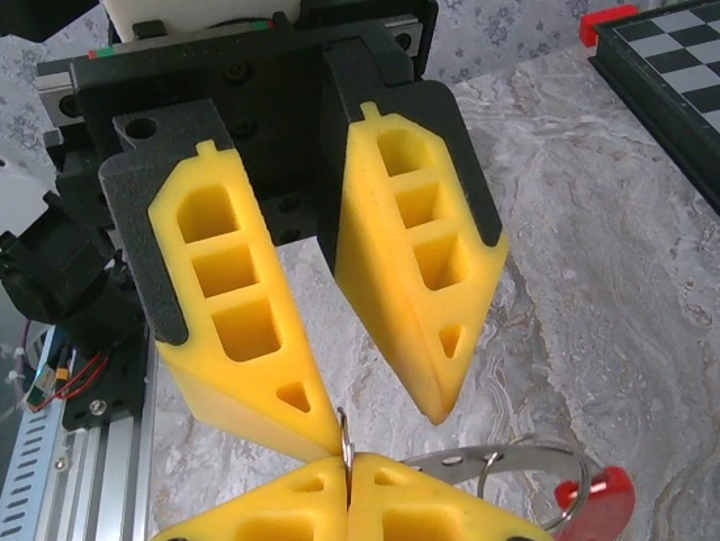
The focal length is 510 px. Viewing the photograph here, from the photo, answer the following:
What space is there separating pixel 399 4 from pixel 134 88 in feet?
0.232

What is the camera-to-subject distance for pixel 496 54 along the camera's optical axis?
730mm

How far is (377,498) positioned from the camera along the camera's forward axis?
73mm

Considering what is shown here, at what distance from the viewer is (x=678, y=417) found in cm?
32.8

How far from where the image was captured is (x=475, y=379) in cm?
37.7

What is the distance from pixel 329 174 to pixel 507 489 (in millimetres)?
267

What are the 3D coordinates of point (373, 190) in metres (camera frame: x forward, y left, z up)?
(0.105, -0.003, 0.016)

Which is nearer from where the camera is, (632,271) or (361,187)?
(361,187)

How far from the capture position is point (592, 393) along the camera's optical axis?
0.351 m

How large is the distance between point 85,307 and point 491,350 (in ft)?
1.095

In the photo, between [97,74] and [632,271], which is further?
[632,271]

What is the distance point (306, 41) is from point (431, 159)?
0.130 feet

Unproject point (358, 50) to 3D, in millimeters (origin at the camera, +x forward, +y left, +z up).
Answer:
(117, 0, 50)

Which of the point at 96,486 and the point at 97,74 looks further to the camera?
the point at 96,486

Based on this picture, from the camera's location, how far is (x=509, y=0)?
686 millimetres

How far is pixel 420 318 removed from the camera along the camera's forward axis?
0.327ft

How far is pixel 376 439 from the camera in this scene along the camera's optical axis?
1.180ft
